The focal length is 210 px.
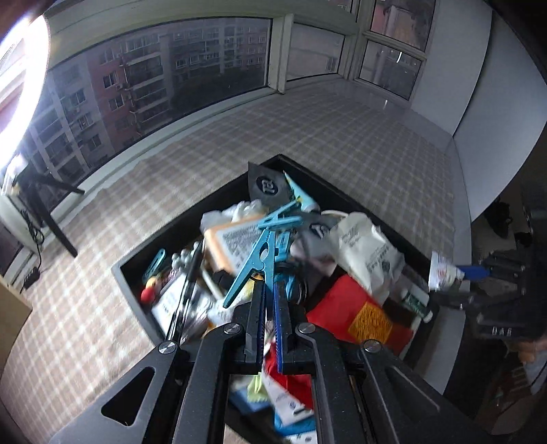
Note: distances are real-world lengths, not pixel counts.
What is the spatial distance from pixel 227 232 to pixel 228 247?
0.020 m

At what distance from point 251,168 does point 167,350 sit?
29.5cm

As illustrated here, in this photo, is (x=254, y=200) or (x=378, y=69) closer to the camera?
(x=254, y=200)

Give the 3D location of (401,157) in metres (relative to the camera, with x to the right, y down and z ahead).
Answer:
(0.376, -0.216, 0.492)

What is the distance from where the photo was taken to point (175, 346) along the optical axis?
0.211ft

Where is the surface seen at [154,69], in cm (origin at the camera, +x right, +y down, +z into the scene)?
(-26.6, -37.5, 31.7)

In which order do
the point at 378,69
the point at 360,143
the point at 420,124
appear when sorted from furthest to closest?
the point at 378,69
the point at 420,124
the point at 360,143

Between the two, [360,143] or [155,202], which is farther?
[360,143]

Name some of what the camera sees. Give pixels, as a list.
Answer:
- teal clothespin (254, 266)

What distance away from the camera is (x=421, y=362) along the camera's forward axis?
205 millimetres

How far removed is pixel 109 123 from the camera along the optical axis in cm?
31.8

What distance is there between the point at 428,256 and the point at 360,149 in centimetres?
31.2

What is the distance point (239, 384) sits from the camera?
0.546 ft

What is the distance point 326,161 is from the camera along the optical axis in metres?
0.428

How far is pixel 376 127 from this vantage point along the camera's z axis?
1.896ft

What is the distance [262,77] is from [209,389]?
81.2 cm

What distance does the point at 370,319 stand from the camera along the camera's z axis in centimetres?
16.0

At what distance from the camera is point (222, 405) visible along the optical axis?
0.044 m
